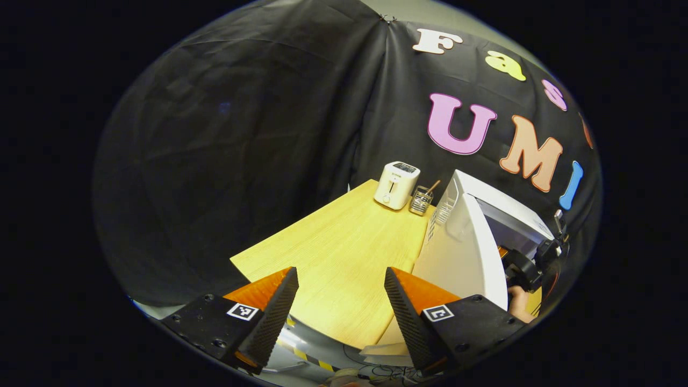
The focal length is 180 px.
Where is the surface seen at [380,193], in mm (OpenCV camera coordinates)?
(144, -13, 651)

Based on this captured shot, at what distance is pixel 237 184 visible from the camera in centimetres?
44.6

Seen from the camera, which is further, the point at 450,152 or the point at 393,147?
the point at 393,147

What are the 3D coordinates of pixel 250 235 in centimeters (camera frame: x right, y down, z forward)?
(-34.4, 16.3, 55.1)

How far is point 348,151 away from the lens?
89.4 cm

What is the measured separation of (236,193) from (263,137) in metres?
0.208

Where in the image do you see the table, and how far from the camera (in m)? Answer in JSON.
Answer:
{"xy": [344, 252], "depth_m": 0.393}

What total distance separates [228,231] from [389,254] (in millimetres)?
509

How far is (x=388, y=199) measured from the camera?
0.633m

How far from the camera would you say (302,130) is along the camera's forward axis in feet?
1.844

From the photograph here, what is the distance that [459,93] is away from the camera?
1.705ft

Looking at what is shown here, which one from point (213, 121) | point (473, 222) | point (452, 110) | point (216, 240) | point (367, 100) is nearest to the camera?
point (473, 222)

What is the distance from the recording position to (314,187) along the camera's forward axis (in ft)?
2.679

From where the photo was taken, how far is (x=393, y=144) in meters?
0.813

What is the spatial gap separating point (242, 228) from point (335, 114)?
2.143ft

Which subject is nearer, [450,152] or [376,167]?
[450,152]

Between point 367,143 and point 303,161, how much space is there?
1.326ft

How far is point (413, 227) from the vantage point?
556mm

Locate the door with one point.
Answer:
(462, 258)
